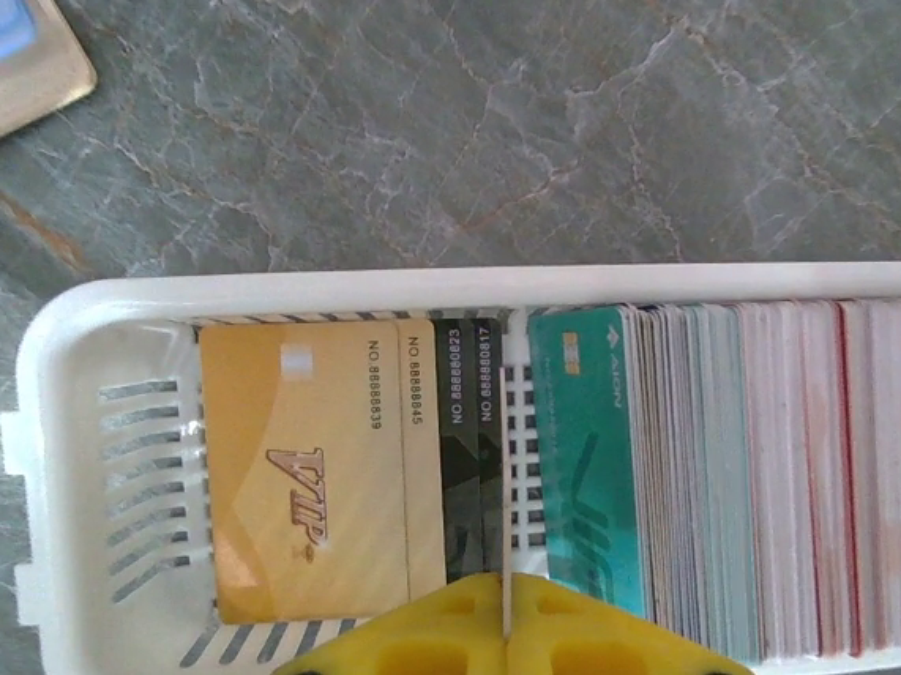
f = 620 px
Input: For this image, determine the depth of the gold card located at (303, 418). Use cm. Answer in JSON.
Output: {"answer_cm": 17.2}
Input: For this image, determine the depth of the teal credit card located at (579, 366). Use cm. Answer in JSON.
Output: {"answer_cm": 15.3}
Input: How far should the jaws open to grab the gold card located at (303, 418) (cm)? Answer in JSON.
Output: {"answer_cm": 5.3}
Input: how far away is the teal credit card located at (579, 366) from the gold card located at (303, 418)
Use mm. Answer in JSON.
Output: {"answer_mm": 78}
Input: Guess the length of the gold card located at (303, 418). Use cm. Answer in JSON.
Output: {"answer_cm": 8.4}
